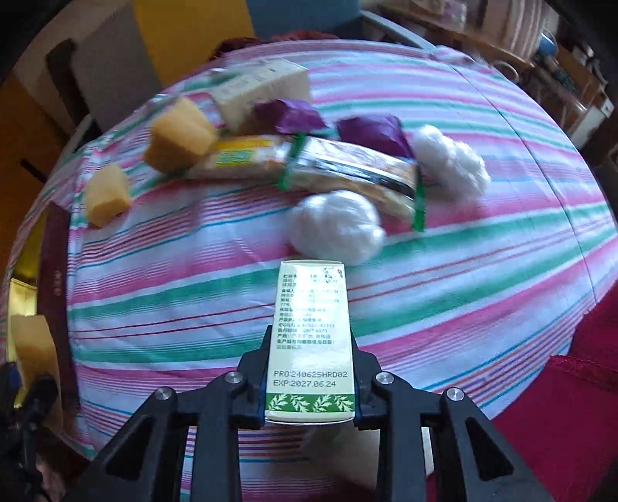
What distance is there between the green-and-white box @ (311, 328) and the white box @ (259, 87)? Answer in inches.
The distance is about 8.7 inches.
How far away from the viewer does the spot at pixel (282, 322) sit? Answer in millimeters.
The depth is 92 millimeters.
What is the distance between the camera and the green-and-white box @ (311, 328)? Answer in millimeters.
I'd say 90 millimeters.
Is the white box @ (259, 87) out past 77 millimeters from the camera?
Yes.
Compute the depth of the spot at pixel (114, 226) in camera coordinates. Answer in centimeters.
About 19.8 centimeters from the camera.
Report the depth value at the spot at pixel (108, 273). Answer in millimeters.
It's about 180 millimeters away.
